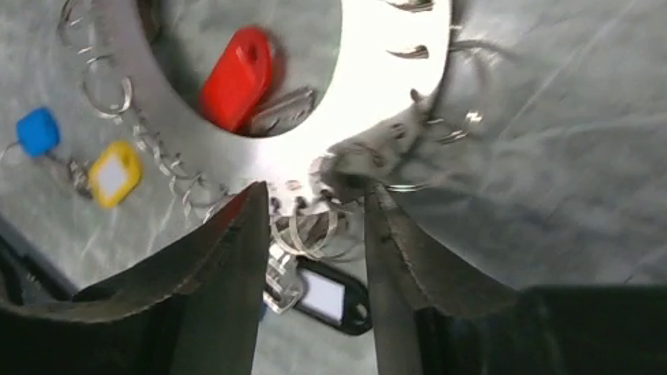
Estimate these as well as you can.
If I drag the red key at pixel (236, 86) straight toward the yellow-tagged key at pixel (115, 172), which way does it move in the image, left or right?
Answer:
left
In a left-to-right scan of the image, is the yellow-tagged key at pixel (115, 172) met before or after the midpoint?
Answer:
before
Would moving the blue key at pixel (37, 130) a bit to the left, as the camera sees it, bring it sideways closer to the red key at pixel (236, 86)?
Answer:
no
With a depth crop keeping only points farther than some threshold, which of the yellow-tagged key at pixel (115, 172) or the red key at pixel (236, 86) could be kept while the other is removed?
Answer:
the yellow-tagged key
